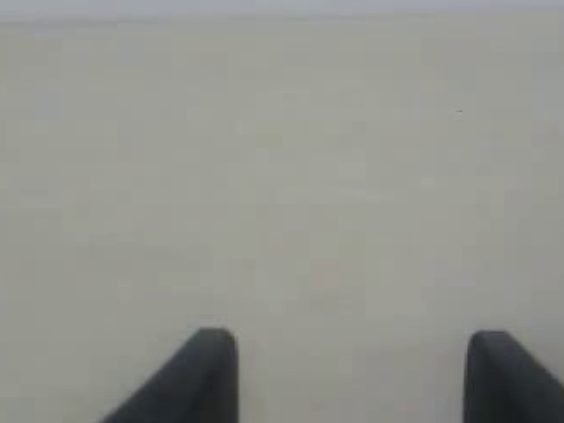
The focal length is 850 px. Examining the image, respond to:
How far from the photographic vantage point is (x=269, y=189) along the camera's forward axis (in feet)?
1.606

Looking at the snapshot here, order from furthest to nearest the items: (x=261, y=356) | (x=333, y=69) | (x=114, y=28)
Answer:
(x=114, y=28), (x=333, y=69), (x=261, y=356)

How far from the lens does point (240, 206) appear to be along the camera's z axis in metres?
0.477

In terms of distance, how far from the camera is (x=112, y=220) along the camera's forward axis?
47.5 cm

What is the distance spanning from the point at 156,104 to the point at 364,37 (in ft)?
0.576

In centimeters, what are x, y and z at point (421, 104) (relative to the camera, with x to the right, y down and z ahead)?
(9.3, -7.2, 55.9)

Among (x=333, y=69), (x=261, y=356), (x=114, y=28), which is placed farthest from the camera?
(x=114, y=28)

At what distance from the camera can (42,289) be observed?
1.413 feet

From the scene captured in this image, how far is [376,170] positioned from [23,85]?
0.897ft

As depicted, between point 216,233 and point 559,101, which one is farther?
point 559,101

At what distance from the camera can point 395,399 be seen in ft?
1.154

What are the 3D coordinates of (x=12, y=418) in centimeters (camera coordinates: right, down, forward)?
(-10.9, 8.4, 36.3)

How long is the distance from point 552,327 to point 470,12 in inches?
14.50

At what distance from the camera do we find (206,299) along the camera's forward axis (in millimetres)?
414

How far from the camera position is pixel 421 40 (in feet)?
2.102

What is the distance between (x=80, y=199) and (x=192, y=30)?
23.7 cm

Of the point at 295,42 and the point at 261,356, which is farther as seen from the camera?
the point at 295,42

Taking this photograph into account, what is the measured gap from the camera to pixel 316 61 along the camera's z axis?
2.047ft

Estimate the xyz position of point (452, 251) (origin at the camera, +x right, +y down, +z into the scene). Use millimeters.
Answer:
(88, 20, 430)

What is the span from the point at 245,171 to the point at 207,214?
0.046 metres

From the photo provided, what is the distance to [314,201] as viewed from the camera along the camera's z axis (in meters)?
0.475

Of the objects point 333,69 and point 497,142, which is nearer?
point 497,142

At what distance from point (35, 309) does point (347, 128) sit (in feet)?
0.728
